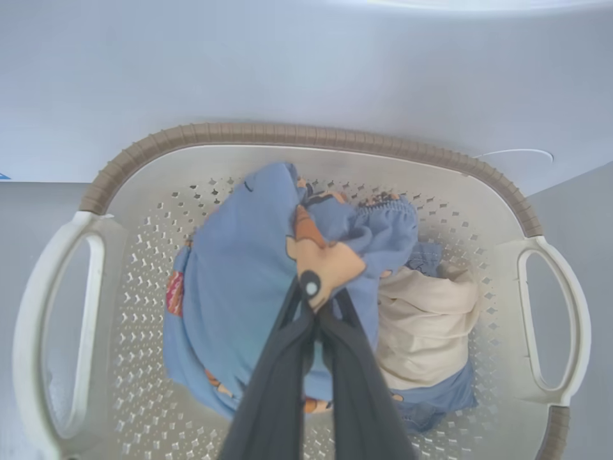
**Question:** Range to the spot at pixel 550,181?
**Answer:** The depth is 286 mm.

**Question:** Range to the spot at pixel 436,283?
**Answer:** The depth is 239 mm.

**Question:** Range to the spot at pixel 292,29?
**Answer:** The depth is 111 mm.

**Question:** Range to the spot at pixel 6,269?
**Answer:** The depth is 276 mm.

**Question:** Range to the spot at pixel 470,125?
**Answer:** The depth is 179 mm.

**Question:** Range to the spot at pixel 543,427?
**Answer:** The depth is 189 mm.

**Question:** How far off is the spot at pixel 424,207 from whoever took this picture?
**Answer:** Around 249 mm.

